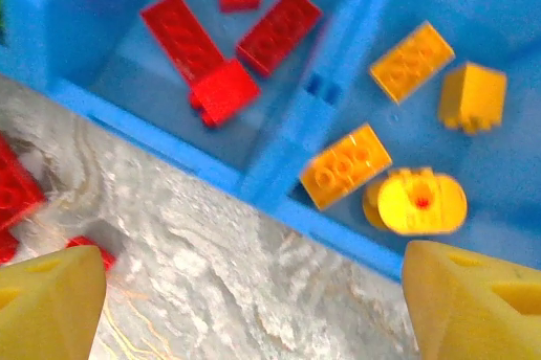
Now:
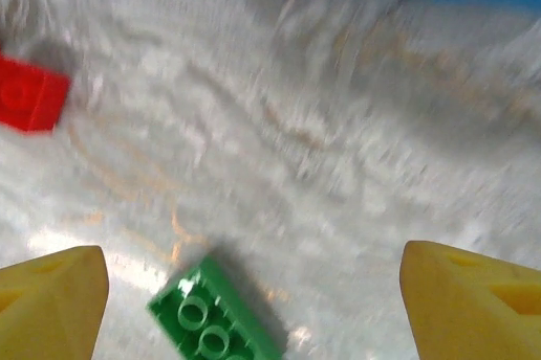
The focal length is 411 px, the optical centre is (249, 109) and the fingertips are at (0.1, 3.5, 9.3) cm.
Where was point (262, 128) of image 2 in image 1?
[250, 328]
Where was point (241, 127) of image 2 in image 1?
[235, 324]
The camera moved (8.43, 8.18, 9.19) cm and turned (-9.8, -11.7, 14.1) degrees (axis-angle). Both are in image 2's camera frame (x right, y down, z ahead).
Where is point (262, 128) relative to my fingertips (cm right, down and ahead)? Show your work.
Same point in image 1: (250, 328)
Lens distortion: small
Without the rotation = (250, 328) rotated by (9.8, 11.7, -14.1) degrees = (375, 234)
Shift in x = 375 - 262 = 113 px
Pixels from centre = 375 - 249 = 126 px
Depth = (focal length · move right - pixels from centre · move ahead) / shift = (411 · 8.43 - 126 · 9.19) / 113 = (3464.73 - 1157.94) / 113 = 2306.79 / 113 = 20.4 cm
Right of the camera = (x - centre x) · depth / focal length = (262 - 249) · 20.4 / 411 = 0.6 cm
Down from the camera = (y - centre y) · depth / focal length = (128 - 109) · 20.4 / 411 = 0.9 cm
From the fingertips = (right, down, depth) - fingertips = (0.6, 0.9, 20.4) - (0.1, 3.5, 9.3) = (0.5, -2.6, 11.1) cm
If I closed now, would that point be between the fingertips? no
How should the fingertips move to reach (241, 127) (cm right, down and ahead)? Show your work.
Same point in image 1: (235, 324)
Lens distortion: small
Without the rotation = (235, 324) rotated by (9.8, 11.7, -14.1) degrees = (360, 233)
Shift in x = 360 - 241 = 119 px
Pixels from centre = 360 - 249 = 111 px
Depth = (focal length · move right - pixels from centre · move ahead) / shift = (411 · 8.43 - 111 · 9.19) / 119 = (3464.73 - 1020.09) / 119 = 2444.64 / 119 = 20.5 cm
Right of the camera = (x - centre x) · depth / focal length = (241 - 249) · 20.5 / 411 = -0.4 cm
Down from the camera = (y - centre y) · depth / focal length = (127 - 109) · 20.5 / 411 = 0.9 cm
From the fingertips = (right, down, depth) - fingertips = (-0.4, 0.9, 20.5) - (0.1, 3.5, 9.3) = (-0.5, -2.6, 11.2) cm
If I closed now, would that point be between the fingertips? no
